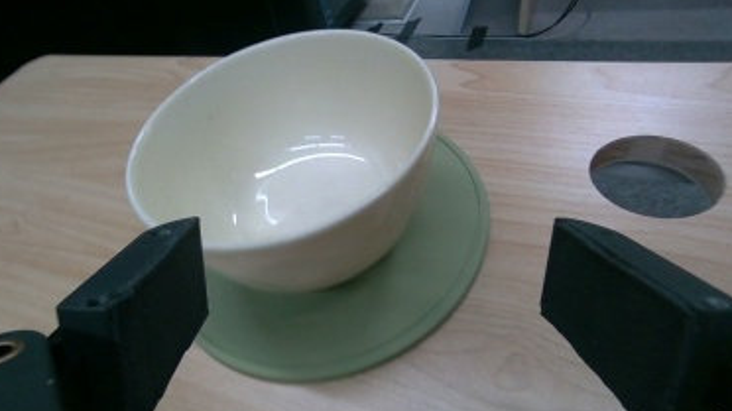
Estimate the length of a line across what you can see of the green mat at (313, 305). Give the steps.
Actual size ≈ 13.5 cm
Opposite edges: (216, 360), (489, 206)
Size in the image = √((489 - 216)² + (360 - 206)²) = 313 px
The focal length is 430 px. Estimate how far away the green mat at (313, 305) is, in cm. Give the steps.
Depth = focal length · actual size / size in the image = 430 · 13.5 / 313 = 18.5 cm
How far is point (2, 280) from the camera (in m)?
0.24
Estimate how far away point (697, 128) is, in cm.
19.7
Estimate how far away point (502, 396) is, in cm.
14.7
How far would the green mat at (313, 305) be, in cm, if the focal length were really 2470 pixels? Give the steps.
Depth = focal length · actual size / size in the image = 2470 · 13.5 / 313 = 106.5 cm
